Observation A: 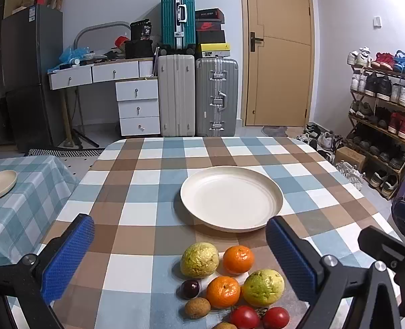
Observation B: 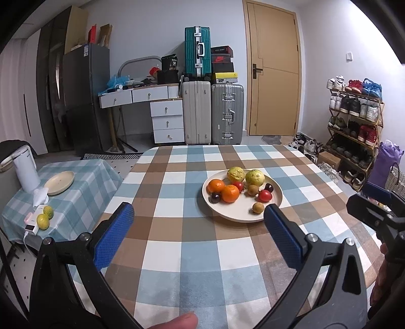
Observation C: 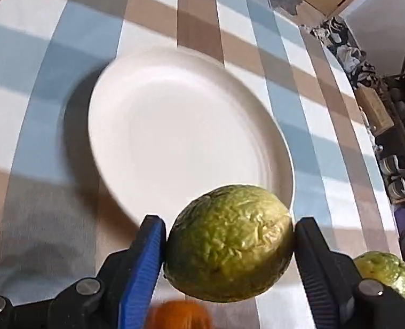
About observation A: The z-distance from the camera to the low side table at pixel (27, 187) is 51.3 centimetres.
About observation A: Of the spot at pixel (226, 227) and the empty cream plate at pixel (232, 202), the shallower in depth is the spot at pixel (226, 227).
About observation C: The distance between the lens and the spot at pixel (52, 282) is 18.1 centimetres.
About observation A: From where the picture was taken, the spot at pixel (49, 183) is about 65.6 centimetres away.
